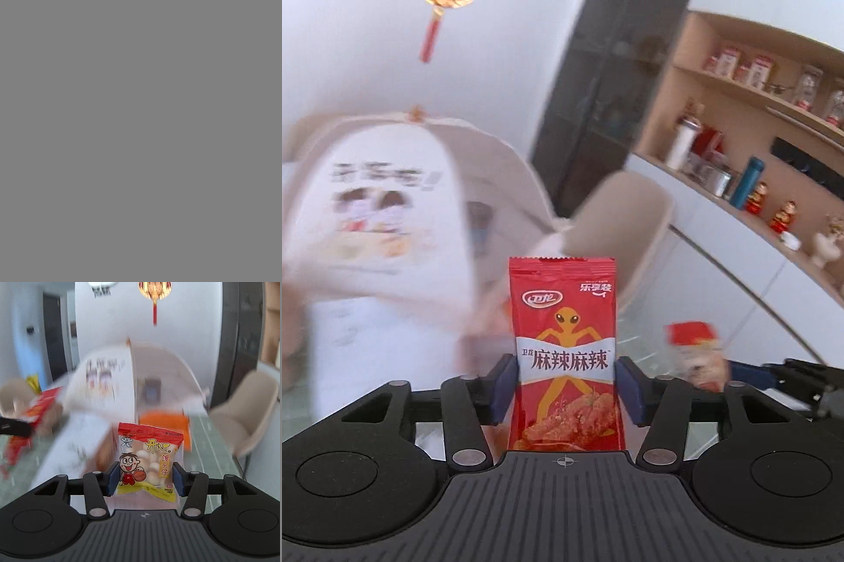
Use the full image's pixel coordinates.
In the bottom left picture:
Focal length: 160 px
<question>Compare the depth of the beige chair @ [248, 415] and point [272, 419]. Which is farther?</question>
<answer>beige chair @ [248, 415]</answer>
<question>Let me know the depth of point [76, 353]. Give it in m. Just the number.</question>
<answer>3.807</answer>
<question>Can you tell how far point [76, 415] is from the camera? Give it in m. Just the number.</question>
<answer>0.606</answer>
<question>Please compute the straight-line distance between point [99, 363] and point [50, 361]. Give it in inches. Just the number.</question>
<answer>125.4</answer>
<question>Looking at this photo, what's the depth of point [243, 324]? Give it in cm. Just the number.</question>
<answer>110.8</answer>
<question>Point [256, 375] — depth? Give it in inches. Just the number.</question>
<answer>37.1</answer>
